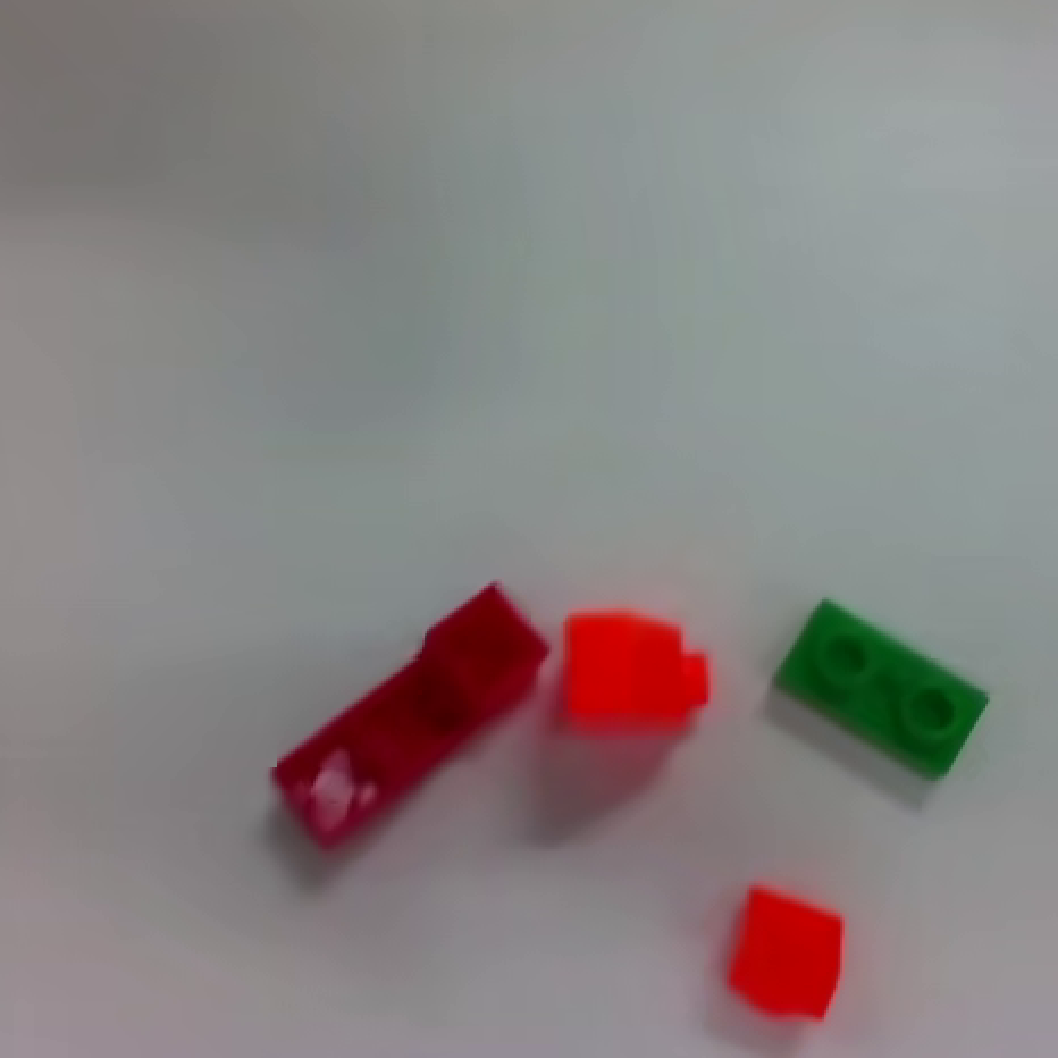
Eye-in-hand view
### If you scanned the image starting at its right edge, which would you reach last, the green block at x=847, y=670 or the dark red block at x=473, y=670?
the dark red block

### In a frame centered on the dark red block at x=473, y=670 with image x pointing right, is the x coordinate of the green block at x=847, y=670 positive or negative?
positive

